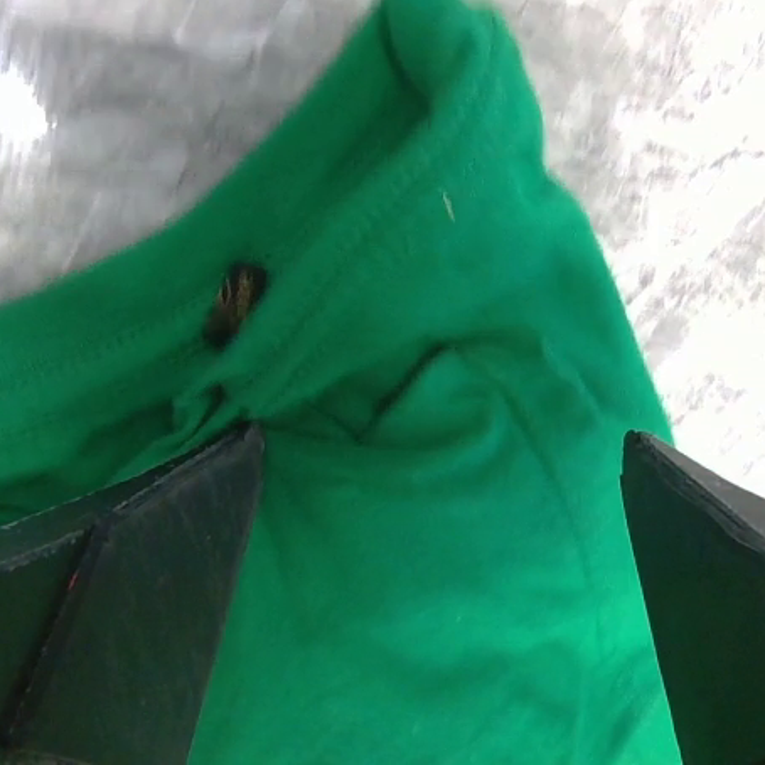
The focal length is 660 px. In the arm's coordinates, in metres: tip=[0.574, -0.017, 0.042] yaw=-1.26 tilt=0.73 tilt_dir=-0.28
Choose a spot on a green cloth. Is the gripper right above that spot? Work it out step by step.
Green cloth: at (437, 364)
Going straight down, the gripper lands at: (413, 419)
Gap right in the image ≈ 0.006 m
Gap up in the image ≈ 0.014 m
Image right, in the arm's axes = (cos(yaw), sin(yaw)) = (cos(-1.26), sin(-1.26)) = (0.306, -0.952)
Image up, in the arm's axes = (-sin(yaw), cos(yaw)) = (0.952, 0.306)
Move = gap right × image right + gap up × image up = 0.006 × (0.306, -0.952) + 0.014 × (0.952, 0.306) = (0.015, -0.001) m
Goal = tip + move = (0.574, -0.017) + (0.015, -0.001) = (0.589, -0.018) m
Distance to move = √(0.015² + (-0.001)²) = 0.015 m
Lined up (within 0.02 m)? 0.015 < 0.02, so yes
